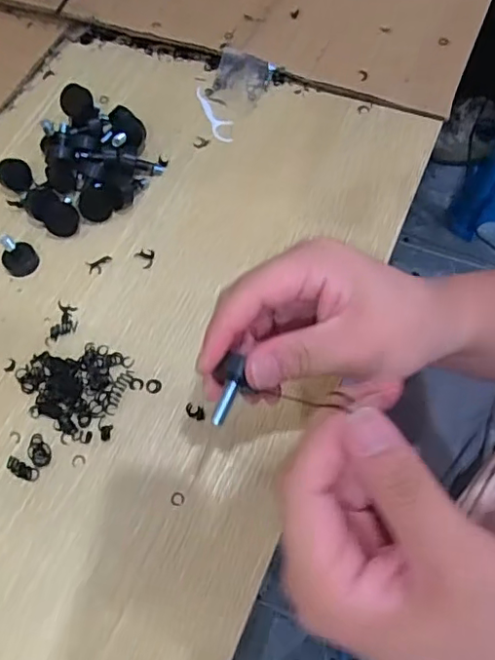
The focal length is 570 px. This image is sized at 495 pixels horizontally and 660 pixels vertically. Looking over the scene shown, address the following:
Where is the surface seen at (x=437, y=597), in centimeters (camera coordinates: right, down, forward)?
(6.2, 8.7, 18.4)

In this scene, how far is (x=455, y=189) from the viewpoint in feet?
4.099

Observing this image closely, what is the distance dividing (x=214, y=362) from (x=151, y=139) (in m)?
0.280

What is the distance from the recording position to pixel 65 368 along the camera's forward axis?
1.234 feet

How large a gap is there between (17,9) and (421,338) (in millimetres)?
507

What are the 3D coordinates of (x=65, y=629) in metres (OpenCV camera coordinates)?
(-0.101, 0.165, 0.309)

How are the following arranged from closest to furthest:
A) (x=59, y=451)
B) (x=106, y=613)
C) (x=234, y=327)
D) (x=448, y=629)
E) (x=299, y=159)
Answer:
1. (x=448, y=629)
2. (x=234, y=327)
3. (x=106, y=613)
4. (x=59, y=451)
5. (x=299, y=159)

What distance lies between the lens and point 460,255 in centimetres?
121.8

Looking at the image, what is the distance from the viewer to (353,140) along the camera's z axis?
0.467 metres

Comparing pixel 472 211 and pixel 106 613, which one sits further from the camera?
pixel 472 211

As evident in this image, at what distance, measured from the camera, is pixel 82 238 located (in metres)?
0.430

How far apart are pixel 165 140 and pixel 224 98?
2.60 inches

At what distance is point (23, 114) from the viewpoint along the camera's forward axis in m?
0.500

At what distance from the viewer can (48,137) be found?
0.457 m

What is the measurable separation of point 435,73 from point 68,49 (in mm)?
406

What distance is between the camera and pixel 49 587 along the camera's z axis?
319 millimetres

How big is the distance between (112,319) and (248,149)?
0.593 feet

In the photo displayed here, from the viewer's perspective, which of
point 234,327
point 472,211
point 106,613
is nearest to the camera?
point 234,327

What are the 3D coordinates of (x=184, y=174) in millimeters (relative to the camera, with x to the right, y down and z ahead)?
(-51, -124, 456)

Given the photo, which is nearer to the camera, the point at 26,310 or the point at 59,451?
the point at 59,451

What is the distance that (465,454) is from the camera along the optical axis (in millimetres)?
474

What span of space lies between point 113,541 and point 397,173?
333 millimetres

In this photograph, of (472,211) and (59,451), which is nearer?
(59,451)
